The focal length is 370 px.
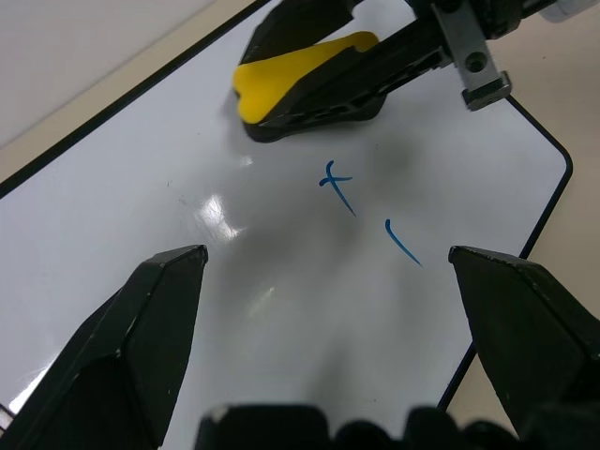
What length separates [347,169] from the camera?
7.76 inches

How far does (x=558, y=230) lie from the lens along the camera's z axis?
0.22 m

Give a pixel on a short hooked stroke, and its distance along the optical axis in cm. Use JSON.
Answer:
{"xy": [401, 245], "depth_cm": 19.4}

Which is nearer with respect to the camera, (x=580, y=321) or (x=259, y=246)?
(x=580, y=321)

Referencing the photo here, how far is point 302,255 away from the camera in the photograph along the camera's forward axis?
0.18 m

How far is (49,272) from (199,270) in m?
0.09

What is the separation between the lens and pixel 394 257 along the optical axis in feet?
0.63

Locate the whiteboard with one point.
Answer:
(112, 178)

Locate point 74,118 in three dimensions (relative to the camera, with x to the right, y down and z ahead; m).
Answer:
(-0.108, -0.052, 0.175)

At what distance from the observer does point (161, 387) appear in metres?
0.07

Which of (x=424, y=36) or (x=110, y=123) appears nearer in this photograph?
(x=424, y=36)

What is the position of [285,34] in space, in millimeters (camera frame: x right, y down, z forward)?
(-6, -79, 150)

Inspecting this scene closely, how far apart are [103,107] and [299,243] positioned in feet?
0.38

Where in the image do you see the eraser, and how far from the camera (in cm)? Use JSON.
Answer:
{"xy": [282, 76], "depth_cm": 15.6}

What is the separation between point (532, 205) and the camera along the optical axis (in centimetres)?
22.7

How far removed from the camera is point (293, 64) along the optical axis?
15.7cm

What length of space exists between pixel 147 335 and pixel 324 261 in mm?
124

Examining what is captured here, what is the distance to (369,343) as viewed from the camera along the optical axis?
0.18 meters

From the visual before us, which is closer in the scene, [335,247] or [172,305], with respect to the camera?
[172,305]

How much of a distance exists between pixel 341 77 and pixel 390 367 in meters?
0.13
